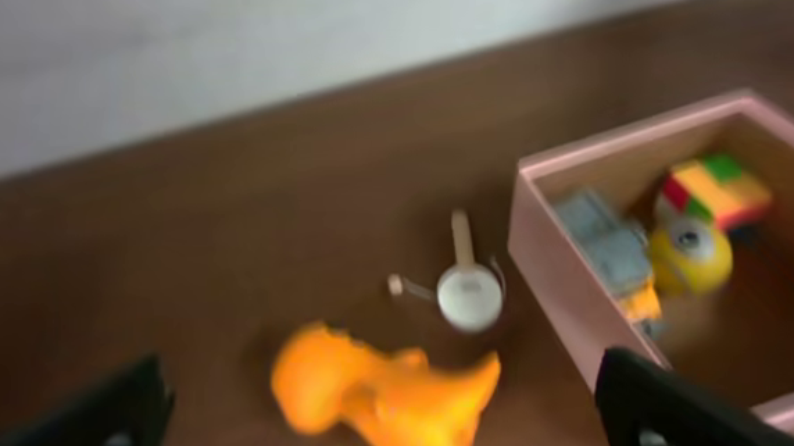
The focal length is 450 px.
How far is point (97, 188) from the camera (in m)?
0.545
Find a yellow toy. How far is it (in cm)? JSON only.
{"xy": [411, 406], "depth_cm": 25.9}
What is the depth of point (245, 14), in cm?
50.1
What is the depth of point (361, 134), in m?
0.535
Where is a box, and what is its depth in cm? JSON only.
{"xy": [744, 339], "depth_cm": 31.1}
